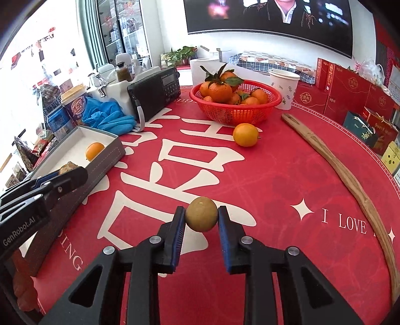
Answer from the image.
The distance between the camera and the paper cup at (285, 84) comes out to 245 mm.
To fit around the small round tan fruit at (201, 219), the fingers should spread 24 mm.
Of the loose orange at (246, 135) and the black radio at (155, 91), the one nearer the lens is the loose orange.
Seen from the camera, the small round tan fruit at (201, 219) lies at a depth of 107 mm.
